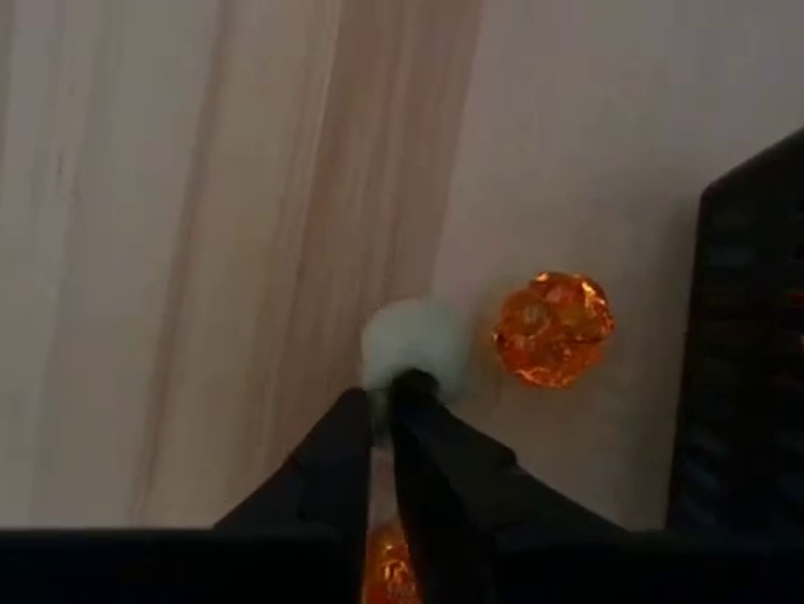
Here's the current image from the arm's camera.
Quick check: width of the orange trinket at <551, 327>? (Unit: meters)
0.020 m
how far is it the orange trinket at <551, 327> to the cream-white trinket at <412, 341>
(Unit: meters)
0.026 m
Depth estimate for the orange trinket at <551, 327>, please. (Unit: meters)
0.105 m
